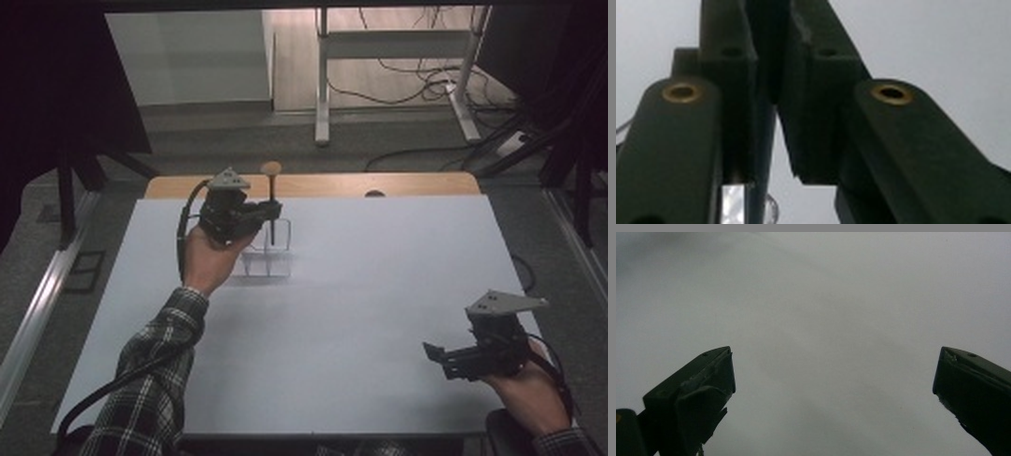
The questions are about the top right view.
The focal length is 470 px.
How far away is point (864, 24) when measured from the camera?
1.211ft

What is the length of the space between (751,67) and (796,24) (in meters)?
0.018

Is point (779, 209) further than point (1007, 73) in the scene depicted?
No

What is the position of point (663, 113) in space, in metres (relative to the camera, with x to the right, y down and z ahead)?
(-0.024, 0.000, 0.072)

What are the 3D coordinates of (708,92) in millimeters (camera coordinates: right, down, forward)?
(-18, -3, 77)

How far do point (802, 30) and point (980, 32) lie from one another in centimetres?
33.1

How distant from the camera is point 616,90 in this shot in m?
0.282

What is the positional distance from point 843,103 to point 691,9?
276 millimetres

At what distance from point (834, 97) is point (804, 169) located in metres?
0.016

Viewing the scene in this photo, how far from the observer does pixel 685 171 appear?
62 millimetres

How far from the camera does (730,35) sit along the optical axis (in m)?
0.090

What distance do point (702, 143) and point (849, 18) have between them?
0.315m

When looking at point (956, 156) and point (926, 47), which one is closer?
point (956, 156)

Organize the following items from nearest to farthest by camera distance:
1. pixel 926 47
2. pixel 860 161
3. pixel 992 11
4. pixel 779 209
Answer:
1. pixel 860 161
2. pixel 779 209
3. pixel 926 47
4. pixel 992 11

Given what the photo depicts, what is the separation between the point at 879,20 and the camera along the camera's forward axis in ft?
1.230

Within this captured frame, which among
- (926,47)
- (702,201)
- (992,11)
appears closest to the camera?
(702,201)

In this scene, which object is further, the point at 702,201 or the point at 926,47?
the point at 926,47

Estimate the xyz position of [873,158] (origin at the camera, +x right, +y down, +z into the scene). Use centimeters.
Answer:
(0.9, 0.7, 7.5)

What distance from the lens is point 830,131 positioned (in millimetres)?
91

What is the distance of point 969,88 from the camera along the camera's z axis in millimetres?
356

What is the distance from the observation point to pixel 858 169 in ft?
0.278

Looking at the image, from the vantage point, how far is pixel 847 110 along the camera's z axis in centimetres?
8.4

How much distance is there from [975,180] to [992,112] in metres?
0.300
